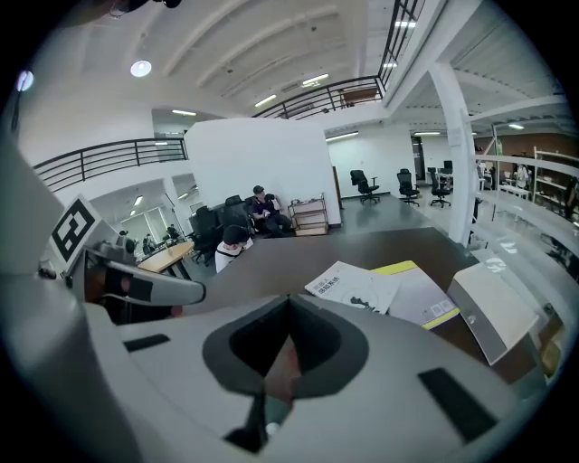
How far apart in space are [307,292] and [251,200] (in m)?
2.415

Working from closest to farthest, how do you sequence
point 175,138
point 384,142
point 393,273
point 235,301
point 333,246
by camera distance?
point 393,273, point 235,301, point 333,246, point 175,138, point 384,142

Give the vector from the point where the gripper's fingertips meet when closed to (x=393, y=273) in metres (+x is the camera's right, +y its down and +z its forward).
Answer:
(0.365, 0.103, 0.281)

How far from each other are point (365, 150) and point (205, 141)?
4916 millimetres

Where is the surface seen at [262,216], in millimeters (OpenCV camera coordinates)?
(-482, -219, 2486)

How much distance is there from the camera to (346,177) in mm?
4496

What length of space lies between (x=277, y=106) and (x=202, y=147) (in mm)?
2682

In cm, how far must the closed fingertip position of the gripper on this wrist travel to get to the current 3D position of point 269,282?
48.5

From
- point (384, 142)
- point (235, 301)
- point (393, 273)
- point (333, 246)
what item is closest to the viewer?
point (393, 273)

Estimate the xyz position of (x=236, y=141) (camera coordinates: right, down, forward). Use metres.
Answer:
(-1.176, -1.960, 2.652)

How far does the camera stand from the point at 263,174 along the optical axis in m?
2.748

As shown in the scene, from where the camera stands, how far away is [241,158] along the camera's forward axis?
2.760 meters

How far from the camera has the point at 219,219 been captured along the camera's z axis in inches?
114.69

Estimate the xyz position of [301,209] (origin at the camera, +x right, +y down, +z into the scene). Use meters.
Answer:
(0.263, -0.388, 2.739)

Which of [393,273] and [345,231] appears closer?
[393,273]

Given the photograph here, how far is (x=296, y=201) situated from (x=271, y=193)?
1.677 ft

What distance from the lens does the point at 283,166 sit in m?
2.585

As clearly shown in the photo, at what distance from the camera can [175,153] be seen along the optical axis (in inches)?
121.90

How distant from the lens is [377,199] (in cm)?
406.5

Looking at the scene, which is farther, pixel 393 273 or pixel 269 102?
pixel 269 102

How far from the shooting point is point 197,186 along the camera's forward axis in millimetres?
3457

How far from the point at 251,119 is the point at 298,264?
320.0 cm

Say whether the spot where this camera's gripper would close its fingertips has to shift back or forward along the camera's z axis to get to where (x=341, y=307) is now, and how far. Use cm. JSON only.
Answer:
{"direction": "back", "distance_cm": 3.1}

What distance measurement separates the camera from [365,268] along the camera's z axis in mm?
474

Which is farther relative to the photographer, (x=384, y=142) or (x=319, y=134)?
(x=384, y=142)

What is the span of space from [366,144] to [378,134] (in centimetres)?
54.8

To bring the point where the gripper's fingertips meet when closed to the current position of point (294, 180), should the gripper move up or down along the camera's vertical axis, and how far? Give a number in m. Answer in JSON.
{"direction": "up", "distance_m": 1.010}
